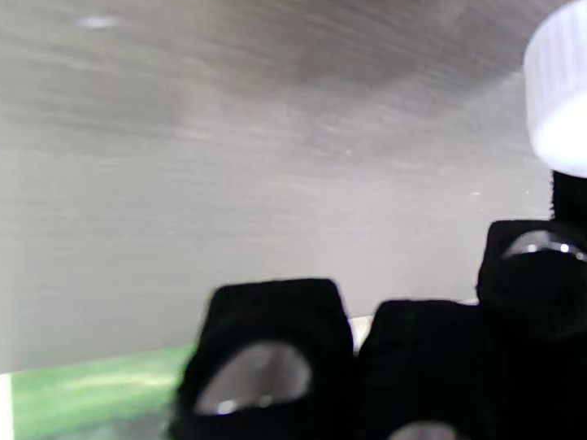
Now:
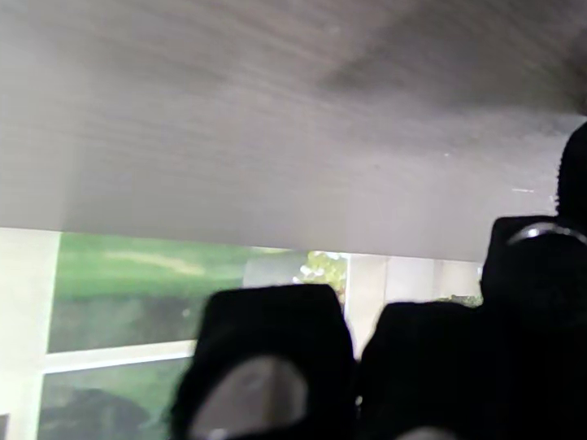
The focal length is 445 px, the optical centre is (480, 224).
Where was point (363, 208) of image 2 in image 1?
[294, 260]
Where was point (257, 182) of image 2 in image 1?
[159, 255]
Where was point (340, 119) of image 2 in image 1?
[180, 152]
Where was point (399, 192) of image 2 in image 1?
[314, 230]
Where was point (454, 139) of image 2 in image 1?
[315, 148]
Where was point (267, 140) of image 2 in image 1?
[127, 198]
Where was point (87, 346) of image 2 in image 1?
out of view
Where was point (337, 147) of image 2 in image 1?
[206, 189]
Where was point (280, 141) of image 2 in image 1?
[141, 195]
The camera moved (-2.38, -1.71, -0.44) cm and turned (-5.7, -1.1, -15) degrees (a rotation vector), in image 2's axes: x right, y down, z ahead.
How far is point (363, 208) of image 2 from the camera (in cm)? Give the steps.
In image 1: (294, 260)
Lens distortion: small
Without the rotation = (294, 260) rotated by (5.7, 1.1, 15) degrees = (306, 168)
Shift in x = 306 - 363 = -57 px
Pixels from centre = 306 - 480 = -174 px
Depth = (focal length * move right - pixels from centre * move ahead) / shift = (445 * (-2.38) - (-174) * (-0.44)) / (-57) = (-1059.1 - 76.56) / (-57) = -1135.66 / (-57) = 19.9 cm
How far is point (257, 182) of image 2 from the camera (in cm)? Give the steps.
In image 1: (159, 255)
Lens distortion: small
Without the rotation = (159, 255) rotated by (5.7, 1.1, 15) degrees = (178, 129)
Shift in x = 178 - 257 = -79 px
Pixels from centre = 178 - 480 = -302 px
Depth = (focal length * move right - pixels from centre * move ahead) / shift = (445 * (-2.38) - (-302) * (-0.44)) / (-79) = (-1059.1 - 132.88) / (-79) = -1191.98 / (-79) = 15.1 cm
